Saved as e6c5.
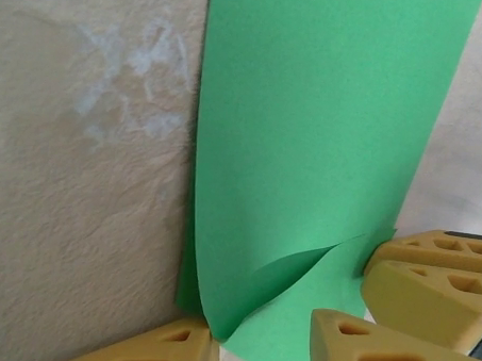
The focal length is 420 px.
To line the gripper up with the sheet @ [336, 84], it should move 18 mm right and 49 mm up.
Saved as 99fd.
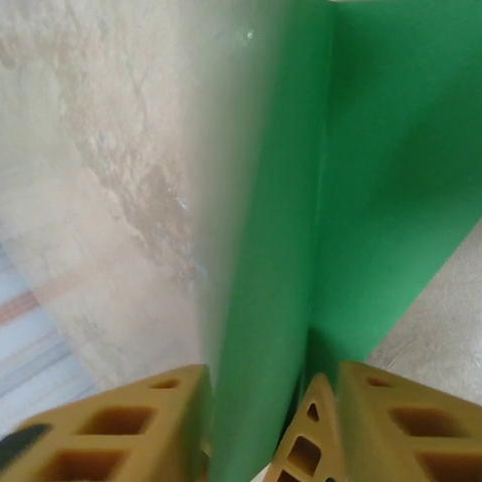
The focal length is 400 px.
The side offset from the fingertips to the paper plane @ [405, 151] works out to 38 mm right.
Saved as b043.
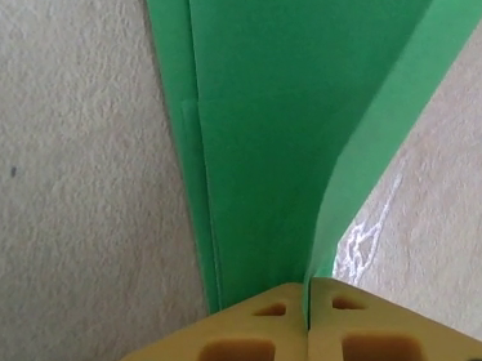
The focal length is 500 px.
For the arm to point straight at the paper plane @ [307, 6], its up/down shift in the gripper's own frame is 50 mm up.
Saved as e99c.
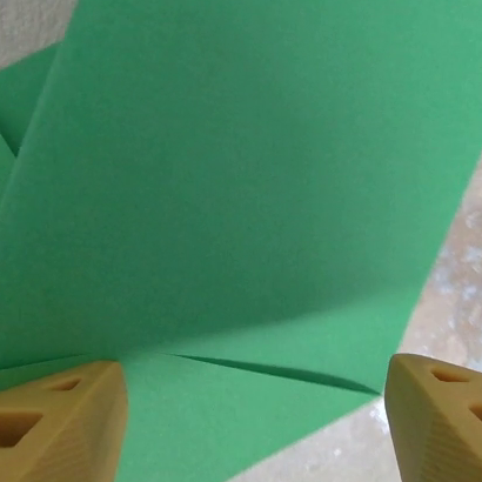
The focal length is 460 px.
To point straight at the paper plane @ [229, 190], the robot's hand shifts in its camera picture up.
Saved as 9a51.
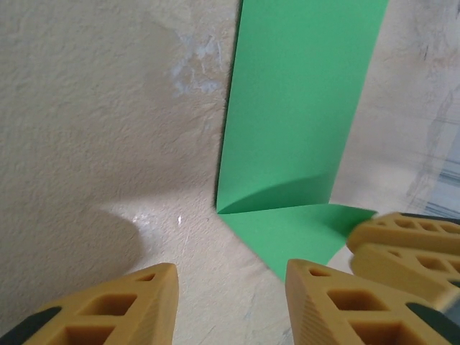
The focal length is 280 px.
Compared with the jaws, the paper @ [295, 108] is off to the right.
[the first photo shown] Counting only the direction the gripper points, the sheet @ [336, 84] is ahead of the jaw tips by 28 mm.
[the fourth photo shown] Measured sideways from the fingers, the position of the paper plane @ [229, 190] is 5 mm left.
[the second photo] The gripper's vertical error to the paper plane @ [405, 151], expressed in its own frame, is 43 mm up.
